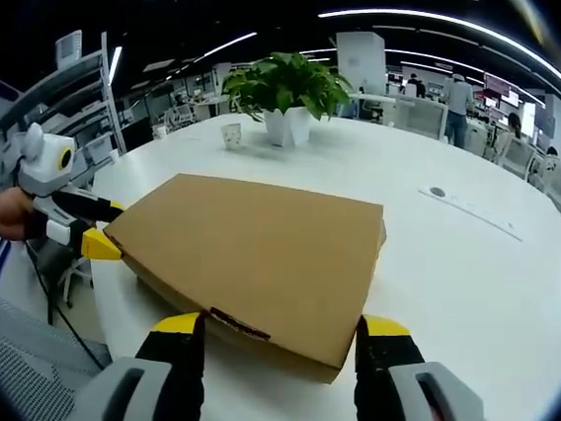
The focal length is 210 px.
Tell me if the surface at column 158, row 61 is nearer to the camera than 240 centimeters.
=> no
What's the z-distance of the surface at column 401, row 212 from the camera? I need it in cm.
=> about 31.9 centimeters
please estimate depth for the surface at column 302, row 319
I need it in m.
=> about 0.095 meters
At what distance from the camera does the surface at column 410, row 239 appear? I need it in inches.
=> about 10.4 inches
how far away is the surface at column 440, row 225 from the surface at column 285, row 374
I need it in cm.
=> about 32.3 centimeters
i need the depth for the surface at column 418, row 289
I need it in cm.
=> about 19.6 centimeters
